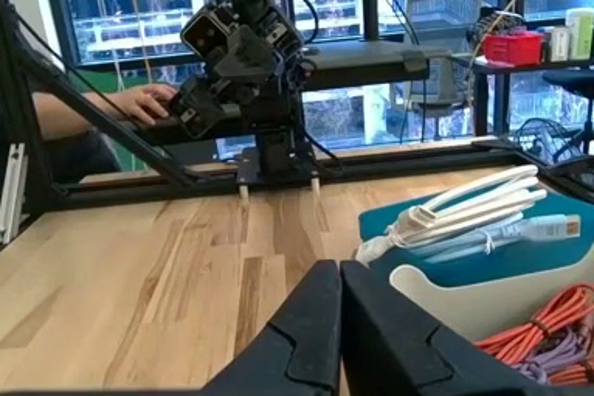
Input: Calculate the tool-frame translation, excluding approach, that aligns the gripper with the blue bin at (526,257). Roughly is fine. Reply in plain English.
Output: Aligning the claw with the blue bin at (526,257) in the gripper frame takes 160 mm to the right and 120 mm down.
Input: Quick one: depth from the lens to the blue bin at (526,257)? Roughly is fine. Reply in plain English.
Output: From the viewpoint of this photo, the blue bin is 375 mm away.
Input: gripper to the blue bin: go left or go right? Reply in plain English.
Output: Compared with the jaws, the blue bin is off to the right.
